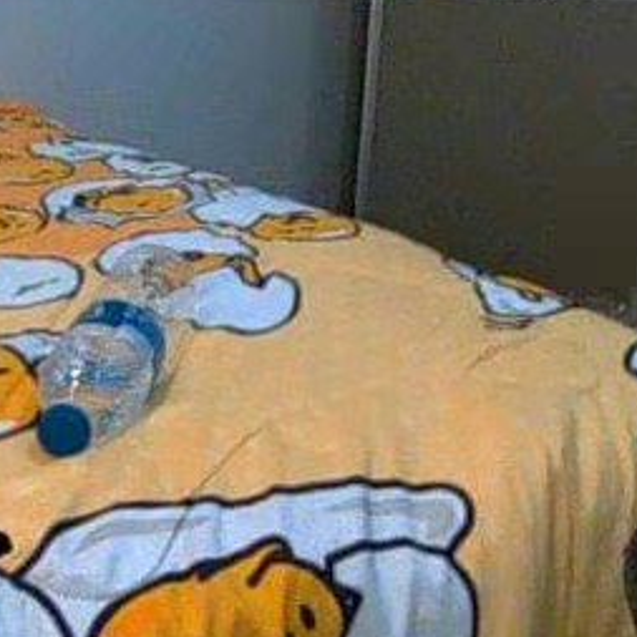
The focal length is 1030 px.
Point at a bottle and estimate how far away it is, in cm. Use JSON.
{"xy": [114, 358], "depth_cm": 60.1}
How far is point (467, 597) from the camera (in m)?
0.545
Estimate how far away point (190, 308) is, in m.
0.752
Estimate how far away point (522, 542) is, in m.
0.574
